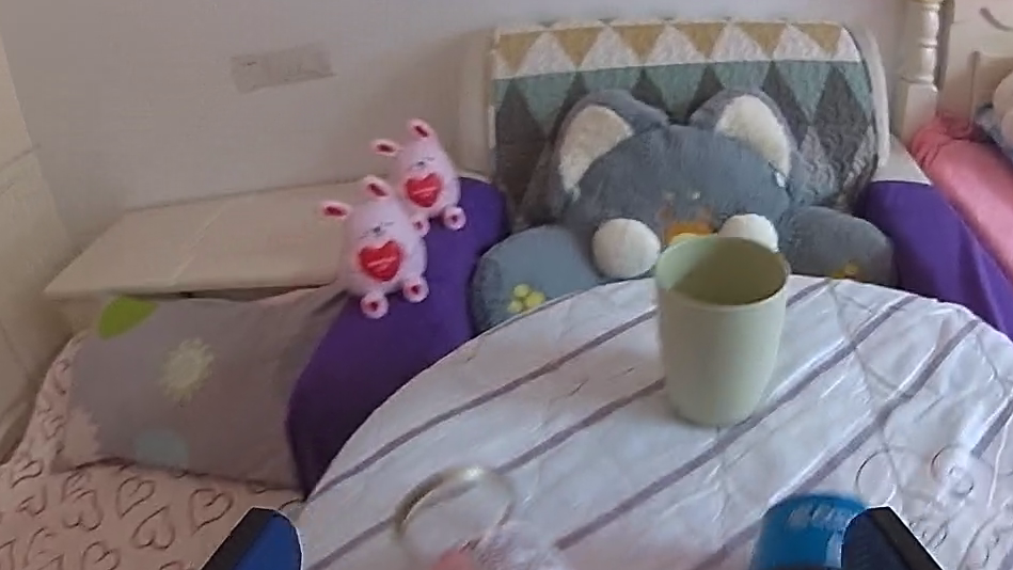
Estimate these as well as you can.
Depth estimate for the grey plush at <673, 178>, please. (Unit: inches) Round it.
37 inches
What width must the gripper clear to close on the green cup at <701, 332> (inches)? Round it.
3 inches
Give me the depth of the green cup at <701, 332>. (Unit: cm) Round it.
37 centimetres
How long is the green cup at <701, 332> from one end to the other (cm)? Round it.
12 centimetres
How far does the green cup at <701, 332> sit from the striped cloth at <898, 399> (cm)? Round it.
16 centimetres
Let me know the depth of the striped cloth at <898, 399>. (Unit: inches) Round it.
16 inches
